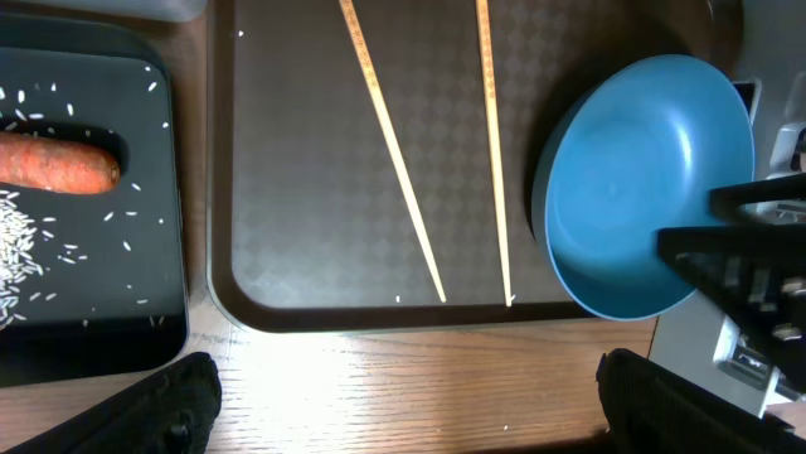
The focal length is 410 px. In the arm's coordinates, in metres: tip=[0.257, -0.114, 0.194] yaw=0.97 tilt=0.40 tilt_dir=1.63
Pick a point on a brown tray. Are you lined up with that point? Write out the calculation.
Brown tray: pixel (317, 260)
Spot straight below the gripper: (311, 217)
Gap right in the image ≈ 0.003 m
Gap up in the image ≈ -0.031 m
Image right, in the arm's axes = (cos(yaw), sin(yaw)) = (cos(0.97), sin(0.97)) = (0.565, 0.825)
Image up, in the arm's axes = (-sin(yaw), cos(yaw)) = (-0.825, 0.565)
Move = gap right * image right + gap up * image up = 0.003 * (0.565, 0.825) + (-0.031) * (-0.825, 0.565) = (0.027, -0.015) m
New position = tip + move = (0.257, -0.114) + (0.027, -0.015) = (0.284, -0.129) m
Distance to move = sqrt(0.027^2 + (-0.015)^2) = 0.031 m
Lined up (within 0.02 m)? 0.031 >= 0.02, so no
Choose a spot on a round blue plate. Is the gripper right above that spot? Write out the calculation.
Round blue plate: pixel (656, 136)
Spot straight below the gripper: (311, 217)
Gap right in the image ≈ 0.290 m
Gap up in the image ≈ 0.058 m
Image right, in the arm's axes = (cos(yaw), sin(yaw)) = (cos(0.97), sin(0.97)) = (0.565, 0.825)
Image up, in the arm's axes = (-sin(yaw), cos(yaw)) = (-0.825, 0.565)
Move = gap right * image right + gap up * image up = 0.290 * (0.565, 0.825) + 0.058 * (-0.825, 0.565) = (0.116, 0.272) m
New position = tip + move = (0.257, -0.114) + (0.116, 0.272) = (0.373, 0.158) m
Distance to move = sqrt(0.116^2 + 0.272^2) = 0.296 m
Lined up (within 0.02 m)? 0.296 >= 0.02, so no
